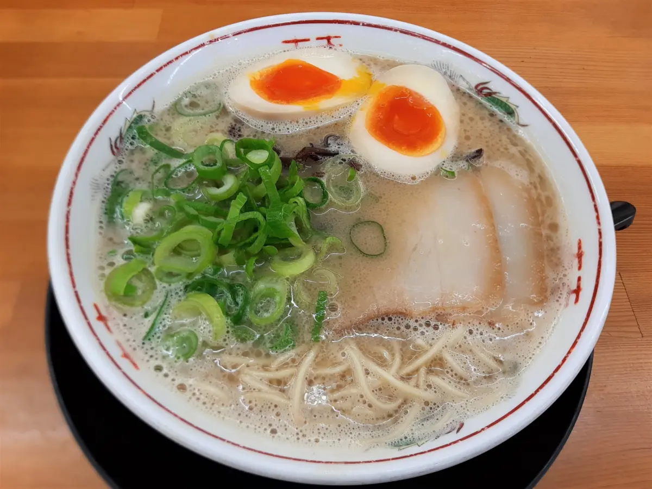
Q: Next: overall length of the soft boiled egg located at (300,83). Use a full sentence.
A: The longest measurement of the soft boiled egg located at (300,83) is around 0.058 metres.
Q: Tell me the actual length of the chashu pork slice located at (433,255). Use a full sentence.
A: In the real world, the longest dimension of the chashu pork slice located at (433,255) is about 0.070 metres.
